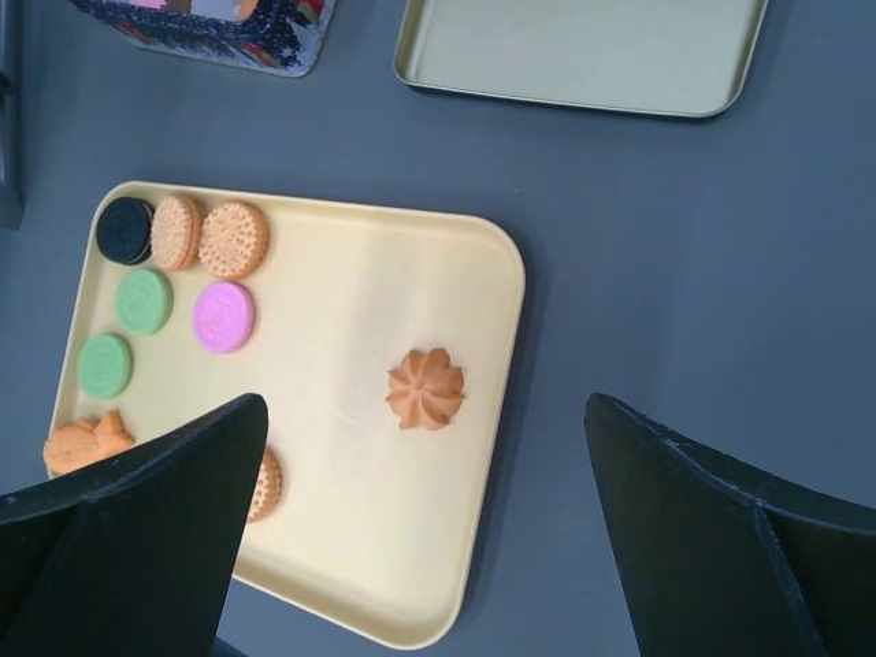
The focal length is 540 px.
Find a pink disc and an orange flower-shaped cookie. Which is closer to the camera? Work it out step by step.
Pink disc: pixel (223, 315), depth ≈ 32.6 cm
Orange flower-shaped cookie: pixel (427, 397), depth ≈ 27.3 cm
Comparison: 27.3 < 32.6
Closer: orange flower-shaped cookie
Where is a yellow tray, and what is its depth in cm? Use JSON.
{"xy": [366, 541], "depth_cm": 28.8}
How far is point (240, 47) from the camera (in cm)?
31.4
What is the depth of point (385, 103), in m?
0.310
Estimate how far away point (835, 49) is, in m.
0.232
